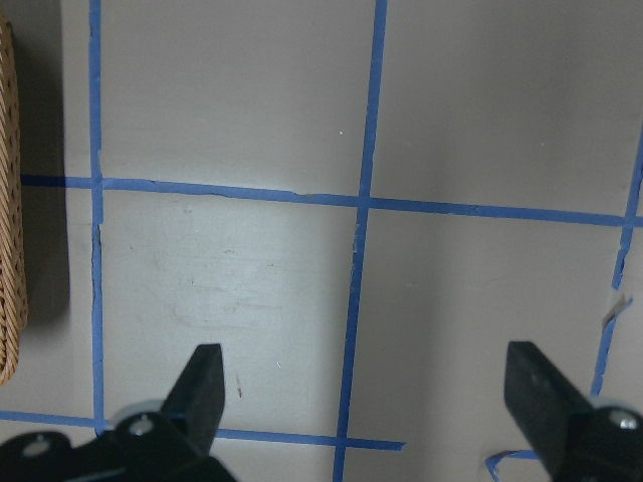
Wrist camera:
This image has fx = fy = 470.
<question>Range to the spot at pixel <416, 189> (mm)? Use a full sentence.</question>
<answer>The camera sees the spot at pixel <416, 189> at a depth of 423 mm.</answer>
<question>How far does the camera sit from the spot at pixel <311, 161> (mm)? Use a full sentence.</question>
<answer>Looking through the camera, the spot at pixel <311, 161> is about 420 mm away.</answer>
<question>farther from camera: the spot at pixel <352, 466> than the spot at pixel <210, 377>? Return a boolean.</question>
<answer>true</answer>
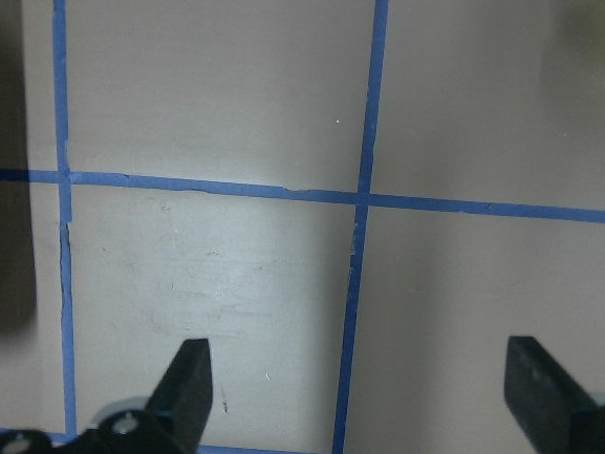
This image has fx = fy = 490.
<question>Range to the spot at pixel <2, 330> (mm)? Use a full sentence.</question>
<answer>The camera sees the spot at pixel <2, 330> at a depth of 437 mm.</answer>
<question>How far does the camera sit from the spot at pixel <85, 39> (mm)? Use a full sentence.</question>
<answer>Looking through the camera, the spot at pixel <85, 39> is about 382 mm away.</answer>
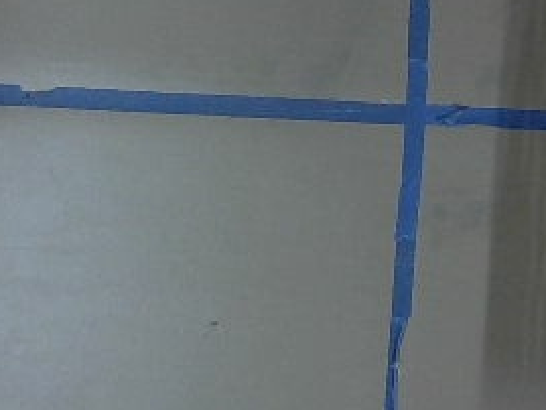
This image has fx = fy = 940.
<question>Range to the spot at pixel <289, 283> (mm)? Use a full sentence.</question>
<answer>The camera sees the spot at pixel <289, 283> at a depth of 472 mm.</answer>
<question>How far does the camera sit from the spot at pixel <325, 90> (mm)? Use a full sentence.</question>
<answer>Looking through the camera, the spot at pixel <325, 90> is about 452 mm away.</answer>
